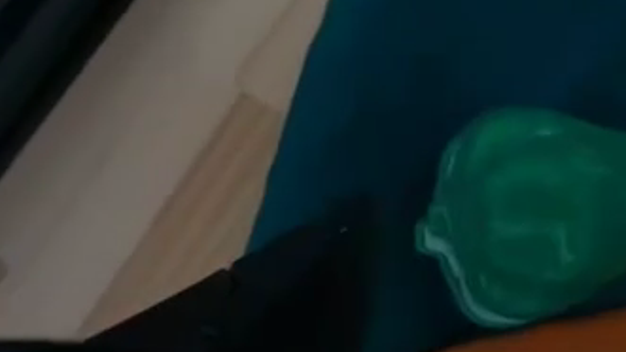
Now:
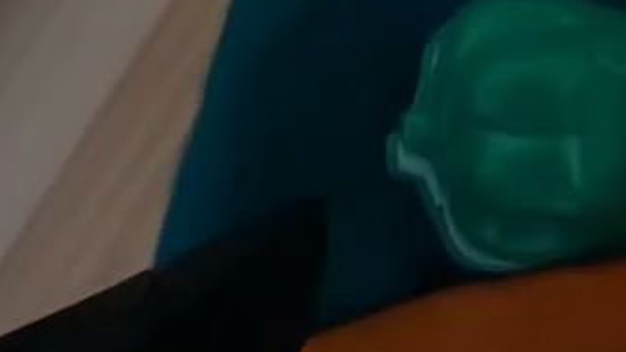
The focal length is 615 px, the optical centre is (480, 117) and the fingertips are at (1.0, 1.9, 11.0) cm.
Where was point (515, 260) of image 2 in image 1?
[516, 318]
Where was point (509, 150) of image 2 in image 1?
[511, 232]
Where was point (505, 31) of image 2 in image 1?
[505, 139]
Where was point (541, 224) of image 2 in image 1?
[535, 289]
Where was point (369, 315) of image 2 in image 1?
out of view
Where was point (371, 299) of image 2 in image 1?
out of view
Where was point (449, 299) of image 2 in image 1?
out of view
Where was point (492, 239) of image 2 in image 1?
[498, 302]
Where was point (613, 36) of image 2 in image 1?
[586, 145]
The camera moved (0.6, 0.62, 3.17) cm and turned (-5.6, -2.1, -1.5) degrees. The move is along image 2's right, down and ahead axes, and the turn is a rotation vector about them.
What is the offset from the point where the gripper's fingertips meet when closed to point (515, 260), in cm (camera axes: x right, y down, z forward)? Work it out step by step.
Match in image 1: (516, 318)
Lens distortion: small
With the camera's turn undone = (516, 318) rotated by (5.6, 2.1, 1.5) degrees = (533, 255)
Shift in x = 533 - 515 = 18 px
Pixels from centre = 533 - 480 = 53 px
Depth = (focal length × move right - pixels from centre × move ahead) / shift = (615 × 0.6 - 53 × 3.17) / 18 = (369 - 168.01) / 18 = 200.99 / 18 = 11.2 cm
Right of the camera = (x - centre x) × depth / focal length = (515 - 480) × 11.2 / 615 = 0.6 cm
Down from the camera = (y - centre y) × depth / focal length = (260 - 117) × 11.2 / 615 = 2.6 cm
Offset = (right, down, depth) - fingertips = (0.6, 2.6, 11.2) - (1.0, 1.9, 11.0) = (-0.4, 0.7, 0.2) cm
Between the fingers? yes
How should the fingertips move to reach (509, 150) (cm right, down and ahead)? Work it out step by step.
Match in image 1: (511, 232)
Lens distortion: small
With the camera's turn undone = (511, 232) rotated by (5.6, 2.1, 1.5) degrees = (531, 172)
Shift in x = 531 - 509 = 22 px
Pixels from centre = 531 - 480 = 51 px
Depth = (focal length × move right - pixels from centre × move ahead) / shift = (615 × 0.6 - 51 × 3.17) / 22 = (369 - 161.67) / 22 = 207.33 / 22 = 9.4 cm
Right of the camera = (x - centre x) × depth / focal length = (509 - 480) × 9.4 / 615 = 0.4 cm
Down from the camera = (y - centre y) × depth / focal length = (150 - 117) × 9.4 / 615 = 0.5 cm
Offset = (right, down, depth) - fingertips = (0.4, 0.5, 9.4) - (1.0, 1.9, 11.0) = (-0.6, -1.4, -1.6) cm
Between the fingers? no
